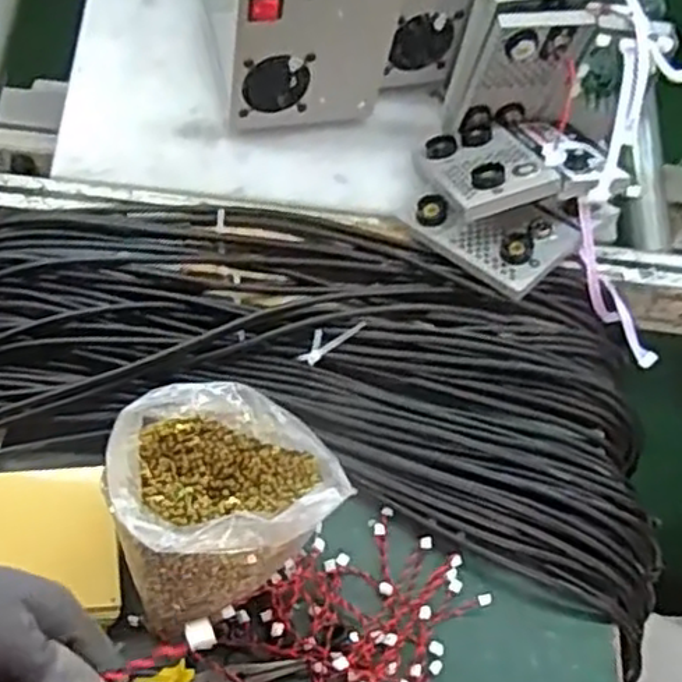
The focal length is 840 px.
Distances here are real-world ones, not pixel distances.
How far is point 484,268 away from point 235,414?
327 mm

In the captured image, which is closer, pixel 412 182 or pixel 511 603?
pixel 511 603

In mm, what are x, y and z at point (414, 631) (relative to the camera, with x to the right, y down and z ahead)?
(62, 247, 701)

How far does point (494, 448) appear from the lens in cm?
80.0

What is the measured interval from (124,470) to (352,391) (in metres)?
0.260

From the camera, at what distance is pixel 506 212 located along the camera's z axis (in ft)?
2.866

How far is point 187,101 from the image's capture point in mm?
967

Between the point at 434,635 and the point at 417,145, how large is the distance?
0.507 metres

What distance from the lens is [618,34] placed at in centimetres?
88.6

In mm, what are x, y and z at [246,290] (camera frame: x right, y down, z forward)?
(-95, -44, 831)

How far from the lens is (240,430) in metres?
0.659

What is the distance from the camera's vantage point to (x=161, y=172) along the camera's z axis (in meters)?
0.905

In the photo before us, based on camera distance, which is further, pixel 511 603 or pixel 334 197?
pixel 334 197

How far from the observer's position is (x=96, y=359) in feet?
2.474

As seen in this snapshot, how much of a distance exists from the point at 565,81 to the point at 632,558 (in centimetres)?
48.1

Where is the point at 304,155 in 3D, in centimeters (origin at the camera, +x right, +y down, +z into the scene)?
(-4.6, -18.7, 94.7)

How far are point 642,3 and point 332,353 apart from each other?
0.436m

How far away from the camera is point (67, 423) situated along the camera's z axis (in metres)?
0.718

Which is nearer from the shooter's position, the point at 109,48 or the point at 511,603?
the point at 511,603

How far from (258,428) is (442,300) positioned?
0.272 m

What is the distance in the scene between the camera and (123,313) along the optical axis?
785 mm
